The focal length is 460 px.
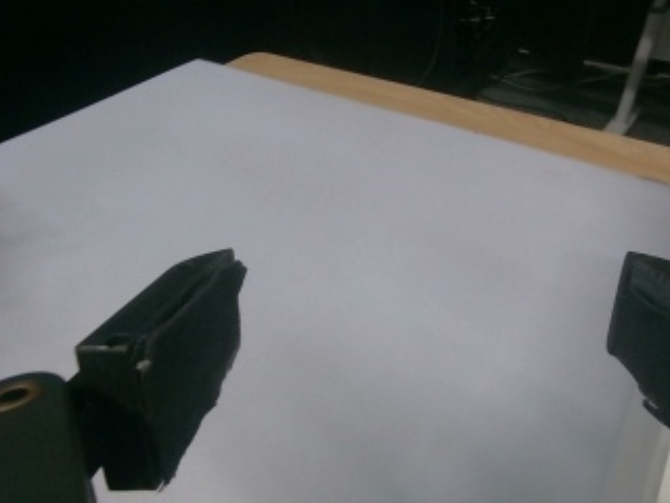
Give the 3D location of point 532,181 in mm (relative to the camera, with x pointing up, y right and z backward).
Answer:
(55, 156, -344)

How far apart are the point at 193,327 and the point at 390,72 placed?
1.629 metres

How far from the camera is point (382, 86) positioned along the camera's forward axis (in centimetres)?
53.9

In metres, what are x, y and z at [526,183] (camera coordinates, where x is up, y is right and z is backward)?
(0.053, 0.150, -0.343)

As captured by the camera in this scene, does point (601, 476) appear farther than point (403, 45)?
No

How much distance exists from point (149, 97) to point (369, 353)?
427mm

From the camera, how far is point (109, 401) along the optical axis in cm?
6.7

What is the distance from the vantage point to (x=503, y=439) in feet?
0.673

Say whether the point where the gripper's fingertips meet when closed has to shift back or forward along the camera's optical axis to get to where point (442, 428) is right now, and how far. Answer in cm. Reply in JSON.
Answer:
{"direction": "forward", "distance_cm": 10.2}

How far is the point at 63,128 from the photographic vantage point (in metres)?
0.490

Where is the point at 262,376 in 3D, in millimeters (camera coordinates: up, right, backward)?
(-67, -38, -248)

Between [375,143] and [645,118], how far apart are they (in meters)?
1.623

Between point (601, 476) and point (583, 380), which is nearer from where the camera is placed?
point (601, 476)

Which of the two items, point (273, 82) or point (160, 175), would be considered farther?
point (273, 82)

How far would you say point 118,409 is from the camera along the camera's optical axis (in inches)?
2.67

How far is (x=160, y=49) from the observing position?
4.047 ft

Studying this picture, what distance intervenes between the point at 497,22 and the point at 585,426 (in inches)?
74.03

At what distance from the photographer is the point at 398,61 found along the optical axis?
1.523 metres

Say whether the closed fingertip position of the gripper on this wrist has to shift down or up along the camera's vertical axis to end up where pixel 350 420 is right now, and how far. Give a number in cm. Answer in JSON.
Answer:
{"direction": "down", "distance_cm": 7.4}

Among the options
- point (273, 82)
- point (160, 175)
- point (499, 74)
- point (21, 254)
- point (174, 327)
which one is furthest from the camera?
point (499, 74)

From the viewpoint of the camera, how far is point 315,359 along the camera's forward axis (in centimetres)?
25.1

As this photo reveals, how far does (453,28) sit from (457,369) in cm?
148.1

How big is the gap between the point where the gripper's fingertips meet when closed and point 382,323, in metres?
0.156

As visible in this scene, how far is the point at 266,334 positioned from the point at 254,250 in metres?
0.075

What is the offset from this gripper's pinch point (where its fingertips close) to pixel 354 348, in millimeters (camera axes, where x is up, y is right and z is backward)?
(-46, -8, -142)

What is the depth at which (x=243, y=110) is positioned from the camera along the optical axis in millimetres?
486

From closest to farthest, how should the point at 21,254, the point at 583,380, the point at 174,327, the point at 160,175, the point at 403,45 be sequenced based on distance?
1. the point at 174,327
2. the point at 583,380
3. the point at 21,254
4. the point at 160,175
5. the point at 403,45
